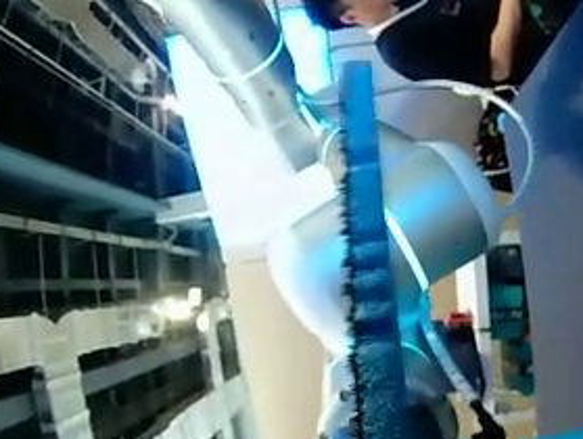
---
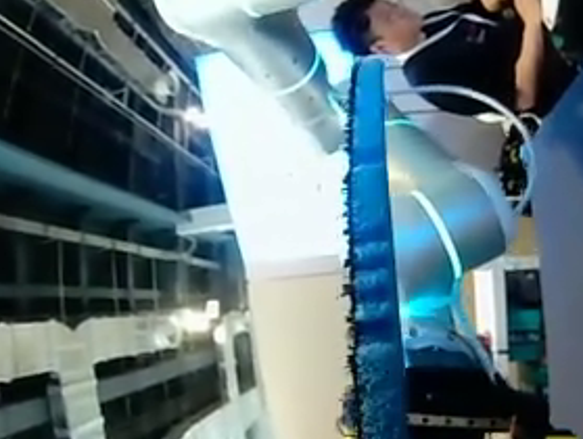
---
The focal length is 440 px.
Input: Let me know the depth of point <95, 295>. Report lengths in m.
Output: Point <95, 295> is at a depth of 5.21 metres.
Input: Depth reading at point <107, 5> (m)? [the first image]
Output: The range from the camera to point <107, 5> is 5.49 metres.
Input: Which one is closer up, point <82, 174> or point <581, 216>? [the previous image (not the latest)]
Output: When point <82, 174> and point <581, 216> are compared by distance to the camera, the closer is point <581, 216>.
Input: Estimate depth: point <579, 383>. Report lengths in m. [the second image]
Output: Point <579, 383> lies at roughly 0.65 metres from the camera.
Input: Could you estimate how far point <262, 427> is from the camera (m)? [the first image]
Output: The z-distance from the camera to point <262, 427> is 2.42 metres.
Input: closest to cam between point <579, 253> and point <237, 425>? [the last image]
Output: Of point <579, 253> and point <237, 425>, the one in front from the camera's view is point <579, 253>.
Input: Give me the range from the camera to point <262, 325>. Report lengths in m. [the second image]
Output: Relative to the camera, point <262, 325> sits at a depth of 2.43 metres.
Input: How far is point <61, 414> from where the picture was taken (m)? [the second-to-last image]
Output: Point <61, 414> sits 3.95 metres from the camera.
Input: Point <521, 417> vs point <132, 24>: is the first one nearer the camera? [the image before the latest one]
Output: yes
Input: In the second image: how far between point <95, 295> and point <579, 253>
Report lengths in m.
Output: From point <95, 295> to point <579, 253> it is 5.53 metres.
